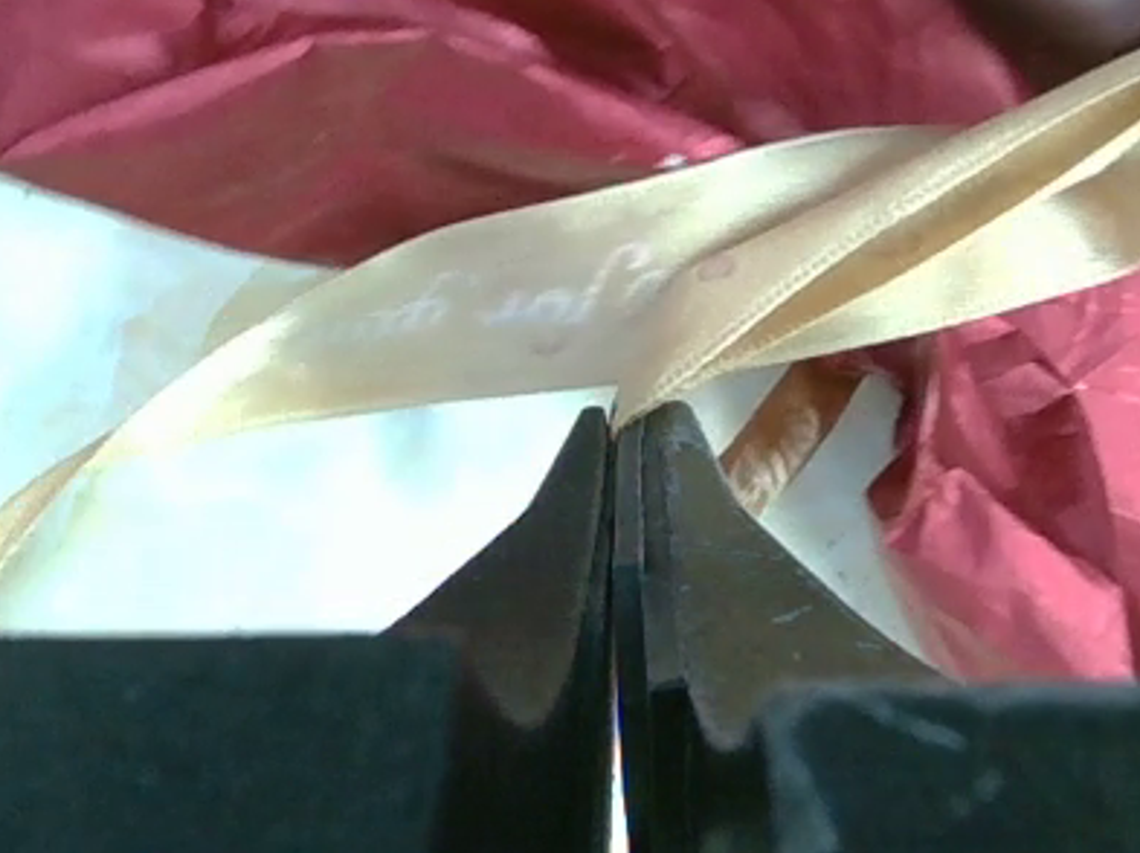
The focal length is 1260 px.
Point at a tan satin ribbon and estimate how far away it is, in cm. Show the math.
Position in the image: (897, 227)
Edges: (697, 166), (760, 365)
Span in pixels = sqrt((760 - 697)**2 + (365 - 166)**2) = 209 px
Actual span ~ 2.5 cm
Distance = focal length * actual span / span in pixels = 1260 * 2.5 / 209 = 15.1 cm
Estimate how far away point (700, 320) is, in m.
0.14
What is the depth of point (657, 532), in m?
0.10
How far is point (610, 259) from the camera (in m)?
0.15
